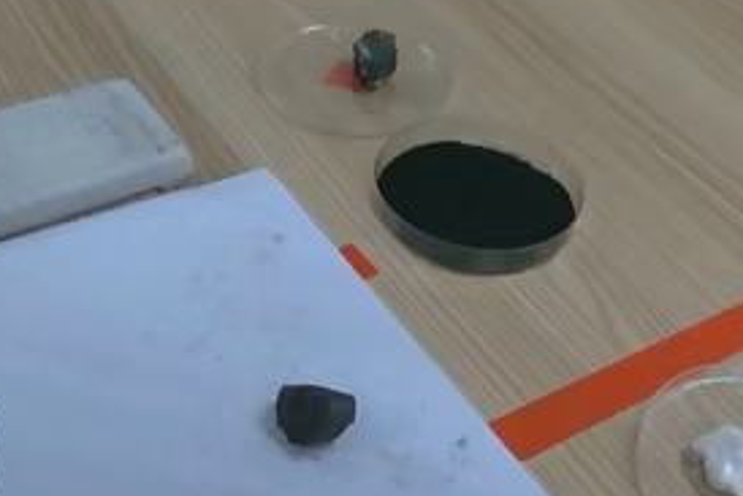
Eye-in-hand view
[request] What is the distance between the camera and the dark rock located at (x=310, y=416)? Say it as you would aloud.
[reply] Thirty-five centimetres
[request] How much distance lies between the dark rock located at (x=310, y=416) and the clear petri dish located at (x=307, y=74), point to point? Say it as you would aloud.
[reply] Twenty-two centimetres
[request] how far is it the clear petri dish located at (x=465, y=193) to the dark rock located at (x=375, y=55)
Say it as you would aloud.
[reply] Nine centimetres
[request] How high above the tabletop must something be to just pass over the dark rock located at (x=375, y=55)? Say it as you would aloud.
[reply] Two centimetres
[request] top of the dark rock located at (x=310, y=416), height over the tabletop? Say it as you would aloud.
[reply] Two centimetres
